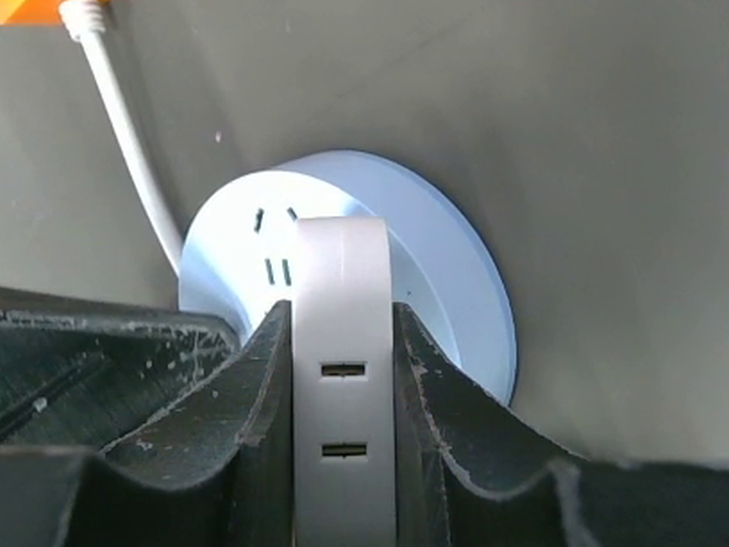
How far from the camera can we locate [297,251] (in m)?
0.120

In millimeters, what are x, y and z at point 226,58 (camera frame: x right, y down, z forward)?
(-43, -68, 215)

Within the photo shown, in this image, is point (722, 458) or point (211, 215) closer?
point (722, 458)

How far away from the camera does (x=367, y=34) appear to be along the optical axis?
0.600ft

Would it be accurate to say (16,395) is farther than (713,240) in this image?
Yes

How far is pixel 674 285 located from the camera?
0.156 meters

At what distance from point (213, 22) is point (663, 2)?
0.441 ft

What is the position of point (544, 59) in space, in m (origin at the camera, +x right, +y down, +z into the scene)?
(0.041, -0.049, 0.157)

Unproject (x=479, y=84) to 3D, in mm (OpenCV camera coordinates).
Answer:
(28, -46, 168)

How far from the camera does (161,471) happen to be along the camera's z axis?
7.0 centimetres

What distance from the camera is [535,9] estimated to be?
0.155 m

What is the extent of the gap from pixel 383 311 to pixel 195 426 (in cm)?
4.1

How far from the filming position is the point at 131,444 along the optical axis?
3.13 inches

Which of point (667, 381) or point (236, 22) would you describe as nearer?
point (667, 381)

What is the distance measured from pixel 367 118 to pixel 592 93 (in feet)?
0.206

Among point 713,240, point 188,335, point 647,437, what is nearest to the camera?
point 713,240

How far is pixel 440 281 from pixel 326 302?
0.054 meters

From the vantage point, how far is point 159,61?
0.235 metres

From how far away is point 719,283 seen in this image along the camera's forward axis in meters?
0.150

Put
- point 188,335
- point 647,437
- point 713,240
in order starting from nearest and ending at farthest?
point 713,240
point 647,437
point 188,335

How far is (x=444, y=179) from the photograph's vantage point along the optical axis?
18.3 centimetres

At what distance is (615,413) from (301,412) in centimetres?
9.4

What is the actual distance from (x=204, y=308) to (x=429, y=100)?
0.295 ft
